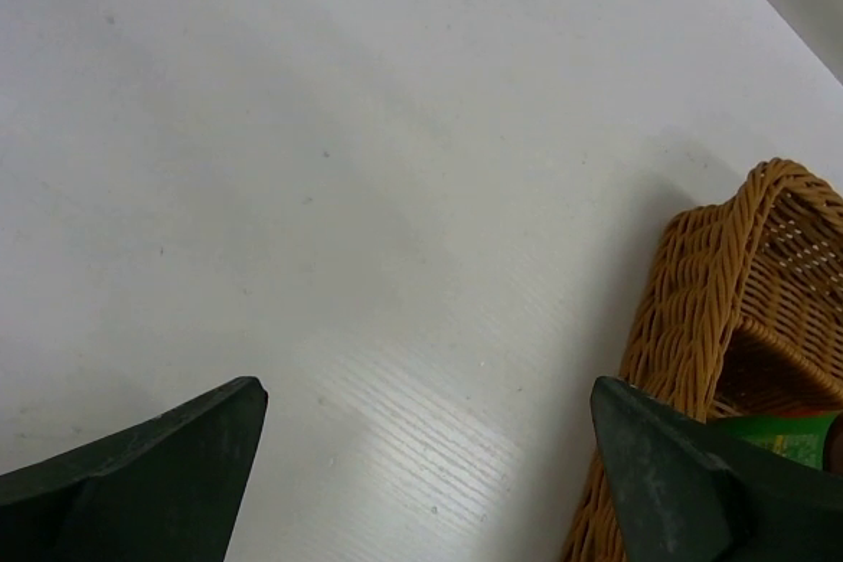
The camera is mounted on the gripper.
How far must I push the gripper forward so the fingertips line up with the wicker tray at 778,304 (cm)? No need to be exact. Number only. 14
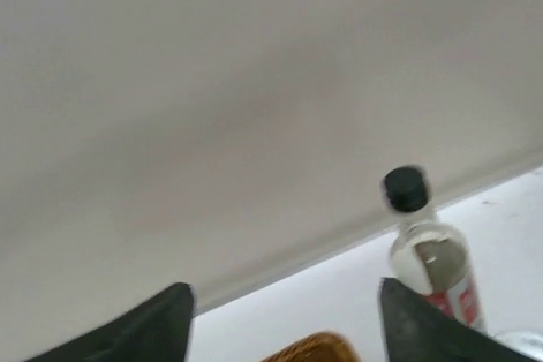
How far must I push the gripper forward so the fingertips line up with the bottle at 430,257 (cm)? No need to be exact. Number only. 13
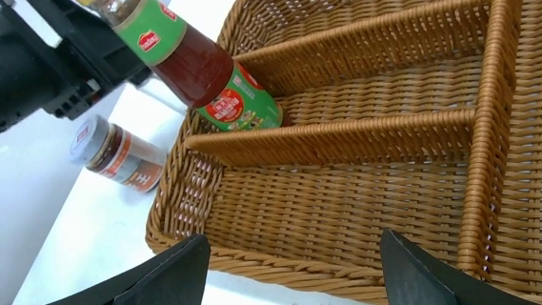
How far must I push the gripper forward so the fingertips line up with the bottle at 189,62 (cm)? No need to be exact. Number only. 16
